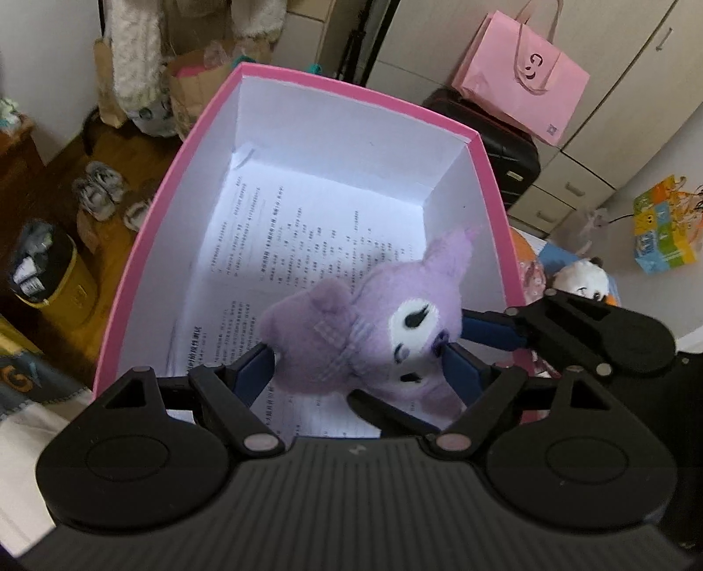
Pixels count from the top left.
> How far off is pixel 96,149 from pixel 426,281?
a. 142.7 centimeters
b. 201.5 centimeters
a
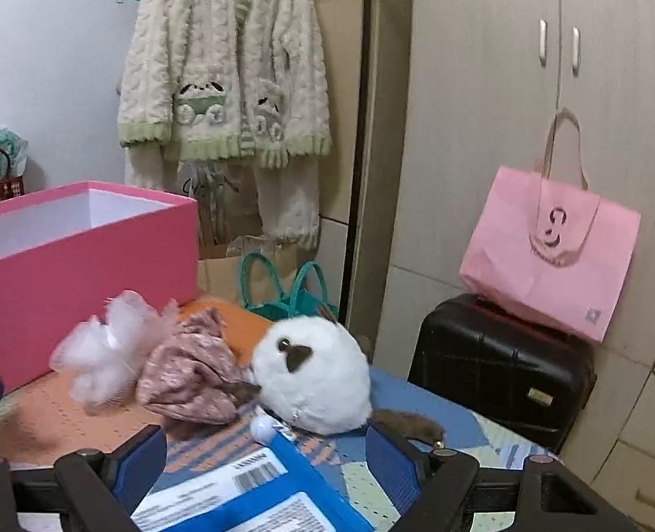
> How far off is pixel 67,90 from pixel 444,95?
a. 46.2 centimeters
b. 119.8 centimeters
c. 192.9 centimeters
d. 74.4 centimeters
b
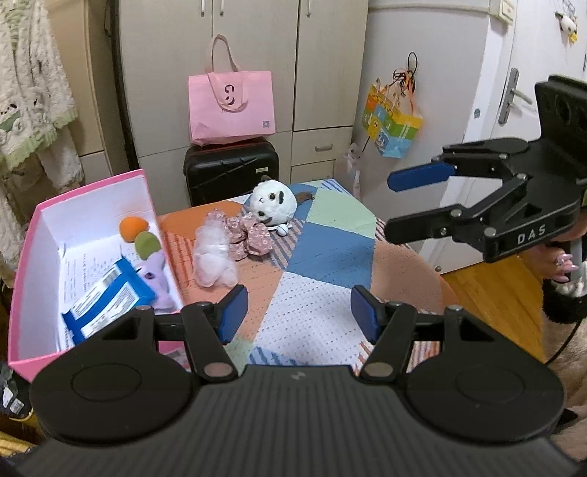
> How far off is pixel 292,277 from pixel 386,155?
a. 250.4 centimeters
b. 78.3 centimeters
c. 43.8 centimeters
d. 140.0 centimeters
b
